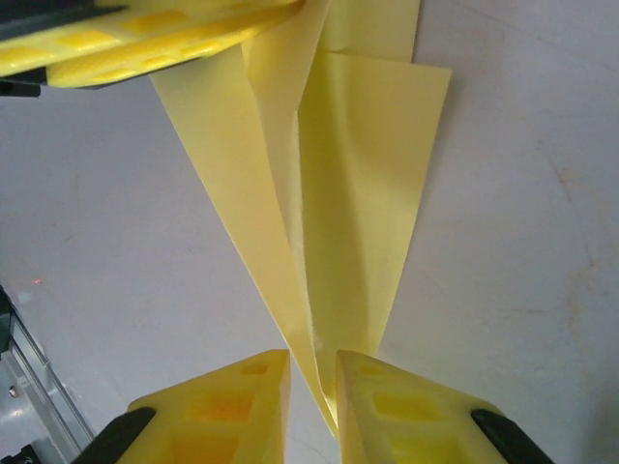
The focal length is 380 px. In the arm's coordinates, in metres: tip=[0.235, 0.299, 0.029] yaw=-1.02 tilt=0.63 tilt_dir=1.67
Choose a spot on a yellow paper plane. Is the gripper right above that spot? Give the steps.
Yellow paper plane: at (338, 193)
Where the gripper would land: (343, 342)
Error right in the image: about -0.001 m
Error up in the image: about 0.042 m
Image right, in the arm's axes = (cos(yaw), sin(yaw)) = (cos(-1.02), sin(-1.02)) = (0.523, -0.852)
Image up, in the arm's axes = (-sin(yaw), cos(yaw)) = (0.852, 0.523)
Move = error right * image right + error up * image up = -0.001 * (0.523, -0.852) + 0.042 * (0.852, 0.523) = (0.035, 0.023) m
New position = tip + move = (0.235, 0.299) + (0.035, 0.023) = (0.270, 0.322) m
Distance to move = sqrt(0.035^2 + 0.023^2) = 0.042 m
Lined up (within 0.02 m)? 0.042 >= 0.02, so no
